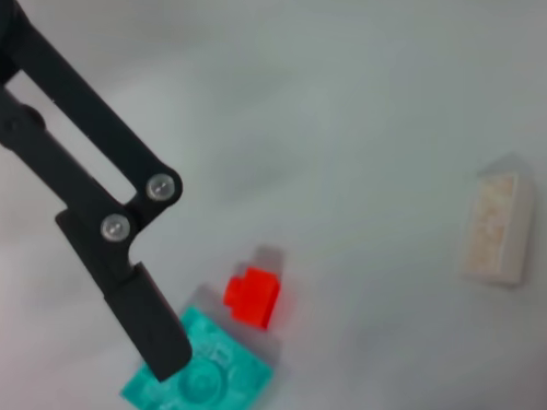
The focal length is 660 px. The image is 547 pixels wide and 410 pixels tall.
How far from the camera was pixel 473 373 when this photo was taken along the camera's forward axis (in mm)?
194

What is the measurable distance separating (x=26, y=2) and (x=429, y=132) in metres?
0.148

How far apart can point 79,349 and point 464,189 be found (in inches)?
5.07

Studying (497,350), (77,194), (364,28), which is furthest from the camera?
(364,28)

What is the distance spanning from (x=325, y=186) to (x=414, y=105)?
0.041 m

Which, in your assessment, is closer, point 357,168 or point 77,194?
point 77,194

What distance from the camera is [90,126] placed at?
128mm

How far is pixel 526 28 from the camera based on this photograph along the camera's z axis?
0.221m

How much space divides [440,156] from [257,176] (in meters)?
0.060

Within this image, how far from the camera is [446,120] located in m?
0.215

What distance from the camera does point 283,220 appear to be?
0.693 ft

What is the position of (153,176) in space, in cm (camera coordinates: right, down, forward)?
(-2.3, -0.6, 13.1)

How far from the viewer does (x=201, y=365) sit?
7.60 inches

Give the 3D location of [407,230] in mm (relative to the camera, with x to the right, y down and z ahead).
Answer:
(42, 8, 207)

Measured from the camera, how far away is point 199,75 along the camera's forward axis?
226 millimetres

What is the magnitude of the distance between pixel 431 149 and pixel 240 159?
2.46 inches

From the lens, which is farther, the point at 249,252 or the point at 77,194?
the point at 249,252

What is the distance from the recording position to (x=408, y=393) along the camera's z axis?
0.637ft

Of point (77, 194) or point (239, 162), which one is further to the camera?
point (239, 162)

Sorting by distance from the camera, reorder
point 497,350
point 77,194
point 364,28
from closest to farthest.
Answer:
1. point 77,194
2. point 497,350
3. point 364,28

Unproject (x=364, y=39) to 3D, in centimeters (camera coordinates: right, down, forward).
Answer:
(3.1, -5.7, 22.5)

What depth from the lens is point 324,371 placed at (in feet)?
0.649
